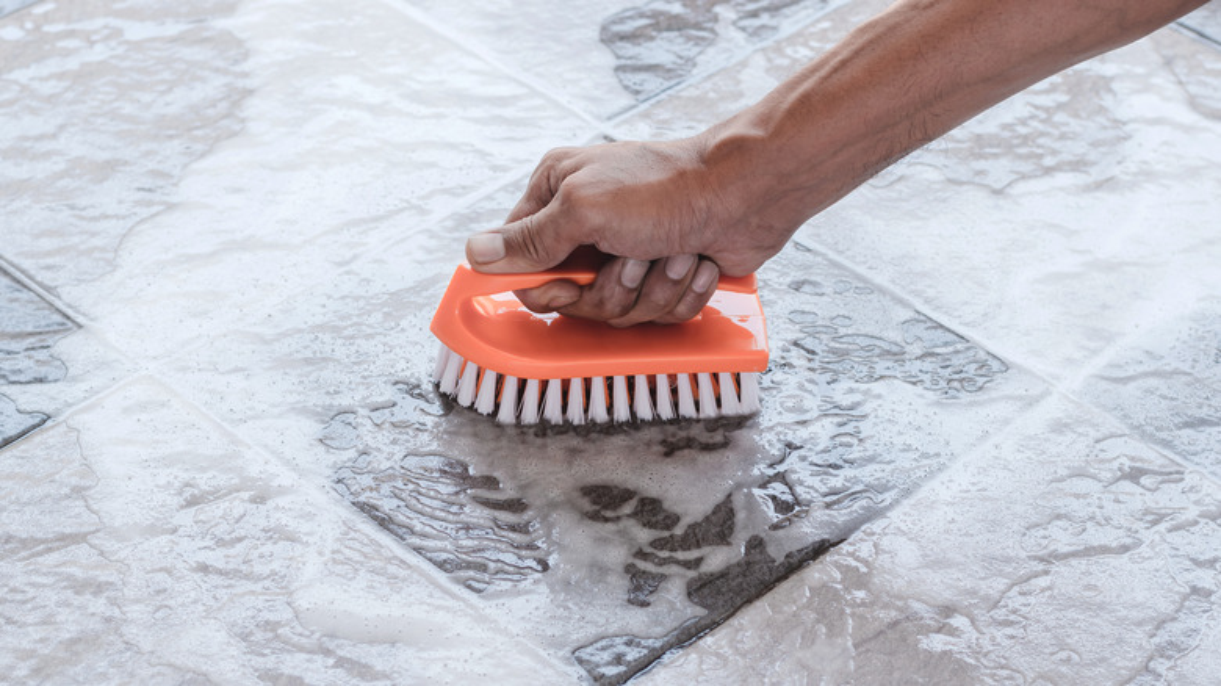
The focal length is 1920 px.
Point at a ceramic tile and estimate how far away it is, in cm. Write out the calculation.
Pixel: (615, 480)
Opposite edges: (165, 373), (1029, 404)
Size in the image = sqrt((1029 - 165)**2 + (404 - 373)**2) = 865 px
Physical size ~ 38.5 cm
Distance from the camera = focal length * physical size / size in the image = 1920 * 38.5 / 865 = 85.5 cm
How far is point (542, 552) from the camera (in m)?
0.813
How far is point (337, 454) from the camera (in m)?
0.847
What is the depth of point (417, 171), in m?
0.993
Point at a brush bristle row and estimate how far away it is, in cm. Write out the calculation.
Pixel: (595, 393)
Opposite edges: (439, 387), (758, 400)
Size in the image = sqrt((758 - 439)**2 + (400 - 387)**2) = 319 px
Physical size ~ 14.5 cm
Distance from the camera = focal length * physical size / size in the image = 1920 * 14.5 / 319 = 87.3 cm
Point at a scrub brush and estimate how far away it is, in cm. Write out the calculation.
Pixel: (597, 354)
Opposite edges: (443, 348), (766, 364)
Size in the image = sqrt((766 - 443)**2 + (364 - 348)**2) = 323 px
Physical size ~ 14.5 cm
Distance from the camera = focal length * physical size / size in the image = 1920 * 14.5 / 323 = 86.2 cm
